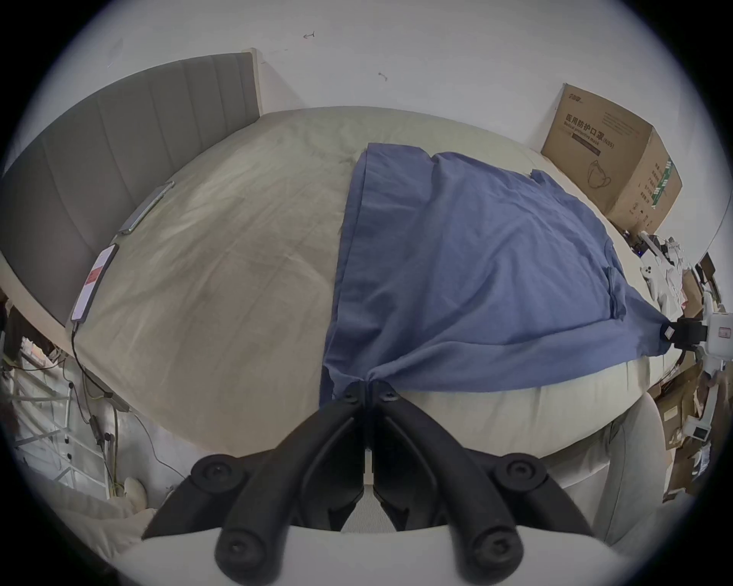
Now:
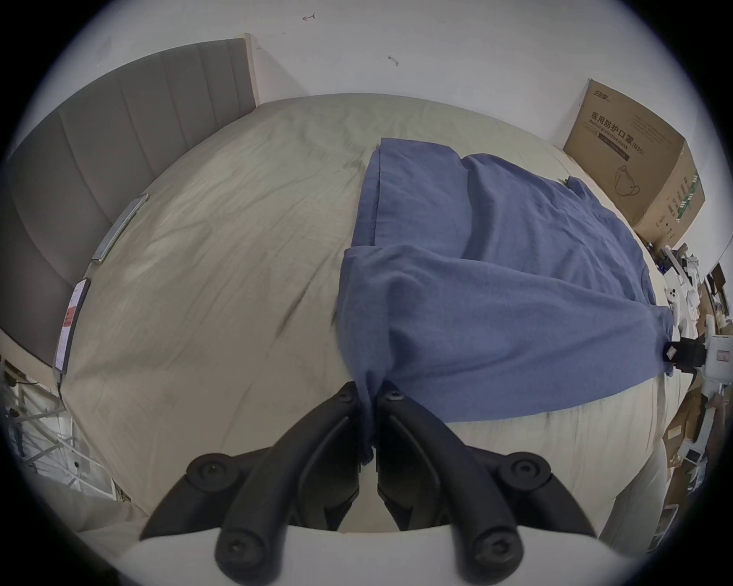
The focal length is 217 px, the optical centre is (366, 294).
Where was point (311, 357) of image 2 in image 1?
[317, 260]
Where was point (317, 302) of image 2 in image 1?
[322, 234]
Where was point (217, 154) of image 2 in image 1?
[235, 153]
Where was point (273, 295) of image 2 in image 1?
[293, 231]
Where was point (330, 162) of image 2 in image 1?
[330, 159]
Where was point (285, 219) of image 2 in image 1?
[299, 193]
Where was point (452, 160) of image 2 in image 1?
[422, 158]
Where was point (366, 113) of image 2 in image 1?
[358, 124]
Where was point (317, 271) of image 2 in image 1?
[322, 219]
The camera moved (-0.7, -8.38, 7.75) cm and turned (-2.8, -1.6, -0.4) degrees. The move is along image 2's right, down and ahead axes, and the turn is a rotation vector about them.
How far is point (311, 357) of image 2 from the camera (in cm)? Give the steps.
Match in image 1: (317, 260)
Lens distortion: small
With the camera's turn undone = (317, 260) rotated by (2.8, 1.6, 0.4) degrees = (323, 249)
Shift in y = 249 - 357 = -108 px
Pixels from centre = 249 - 294 = -45 px
Depth = (focal length * move down - pixels from centre * move ahead) / shift = (217 * (-8.38) - (-45) * 7.75) / (-108) = (-1818.46 - (-348.75)) / (-108) = -1469.71 / (-108) = 13.6 cm
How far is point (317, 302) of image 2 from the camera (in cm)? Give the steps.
Match in image 1: (322, 234)
Lens distortion: small
With the camera's turn undone = (322, 234) rotated by (2.8, 1.6, 0.4) degrees = (328, 222)
Shift in y = 222 - 302 = -80 px
Pixels from centre = 222 - 294 = -72 px
Depth = (focal length * move down - pixels from centre * move ahead) / shift = (217 * (-8.38) - (-72) * 7.75) / (-80) = (-1818.46 - (-558)) / (-80) = -1260.46 / (-80) = 15.8 cm
